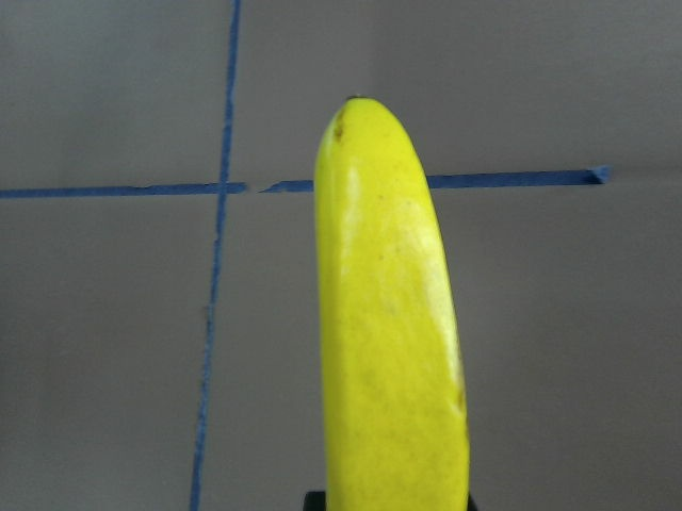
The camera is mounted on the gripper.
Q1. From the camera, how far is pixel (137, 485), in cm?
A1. Looks like 44.9 cm.

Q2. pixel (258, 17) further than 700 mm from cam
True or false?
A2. false

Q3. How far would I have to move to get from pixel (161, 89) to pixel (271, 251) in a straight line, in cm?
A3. The distance is about 21.2 cm.

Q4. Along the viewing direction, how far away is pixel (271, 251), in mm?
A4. Pixel (271, 251) sits about 417 mm away.

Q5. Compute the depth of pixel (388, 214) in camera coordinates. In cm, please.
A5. 12.4 cm from the camera.

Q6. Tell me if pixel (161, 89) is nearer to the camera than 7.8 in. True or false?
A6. false

